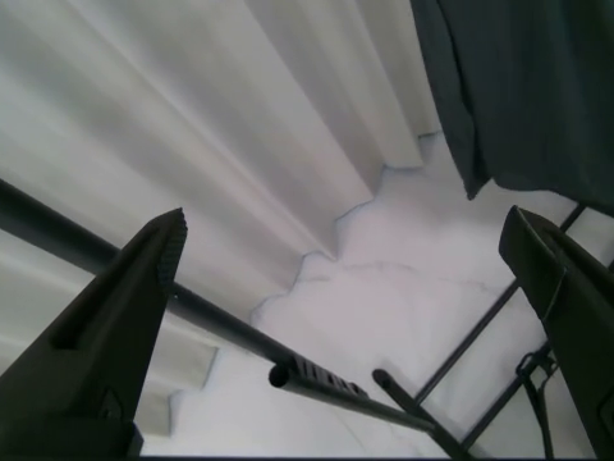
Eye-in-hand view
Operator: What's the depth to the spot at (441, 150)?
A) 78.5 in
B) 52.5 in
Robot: B
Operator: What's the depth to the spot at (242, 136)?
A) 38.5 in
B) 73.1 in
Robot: A
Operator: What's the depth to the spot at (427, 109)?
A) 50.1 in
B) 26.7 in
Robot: A
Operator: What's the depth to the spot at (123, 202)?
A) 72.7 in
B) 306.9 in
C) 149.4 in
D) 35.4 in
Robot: D
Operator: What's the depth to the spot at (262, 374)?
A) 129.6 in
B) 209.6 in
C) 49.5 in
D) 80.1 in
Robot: C
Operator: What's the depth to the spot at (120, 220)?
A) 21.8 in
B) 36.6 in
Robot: B
